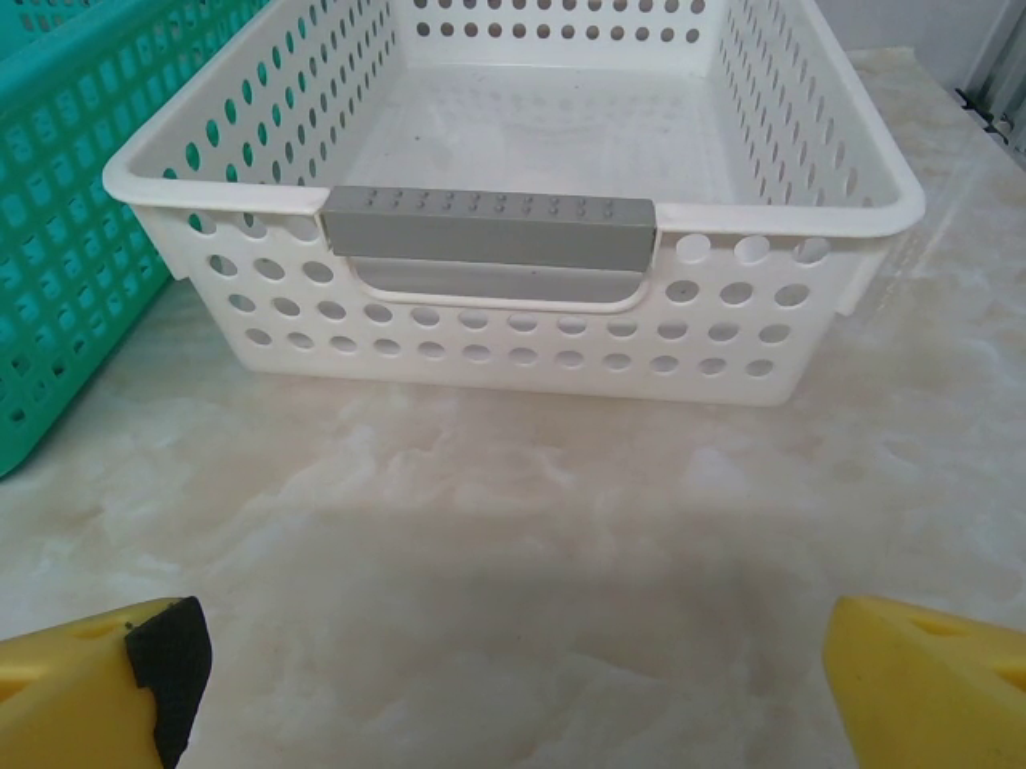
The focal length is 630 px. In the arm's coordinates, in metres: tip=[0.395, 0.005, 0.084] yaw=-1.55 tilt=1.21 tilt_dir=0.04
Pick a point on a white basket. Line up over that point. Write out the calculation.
White basket: pixel (722, 337)
Going straight down, the gripper lands at: (525, 755)
Gap right in the image ≈ 0.060 m
Gap up in the image ≈ 0.101 m
Image right, in the arm's axes = (cos(yaw), sin(yaw)) = (cos(-1.55), sin(-1.55)) = (0.021, -1.000)
Image up, in the arm's axes = (-sin(yaw), cos(yaw)) = (1.000, 0.021)
Move = gap right × image right + gap up × image up = 0.060 × (0.021, -1.000) + 0.101 × (1.000, 0.021) = (0.102, -0.058) m
Goal = tip + move = (0.395, 0.005) + (0.102, -0.058) = (0.497, -0.053) m
Length of the move = √(0.102² + (-0.058)²) = 0.117 m
Lined up before the move (within 0.02 m)? 0.117 ≥ 0.02, so no
